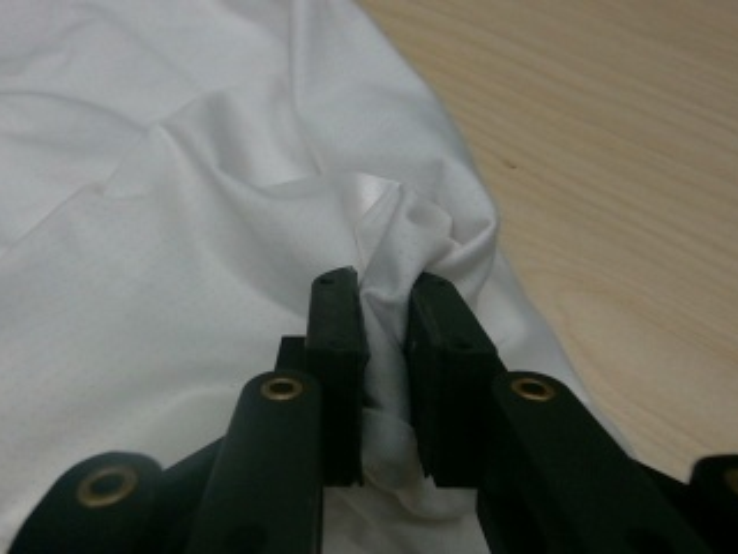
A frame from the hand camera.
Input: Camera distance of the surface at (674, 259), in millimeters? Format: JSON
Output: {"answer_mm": 182}
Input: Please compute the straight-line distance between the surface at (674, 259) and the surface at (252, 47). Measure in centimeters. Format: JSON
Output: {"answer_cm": 17.9}
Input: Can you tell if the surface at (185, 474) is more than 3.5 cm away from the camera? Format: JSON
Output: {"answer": true}
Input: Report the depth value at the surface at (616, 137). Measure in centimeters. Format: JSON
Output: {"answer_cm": 20.9}
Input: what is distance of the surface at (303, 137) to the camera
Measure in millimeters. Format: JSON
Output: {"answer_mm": 179}
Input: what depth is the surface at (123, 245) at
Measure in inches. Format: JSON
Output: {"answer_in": 5.4}
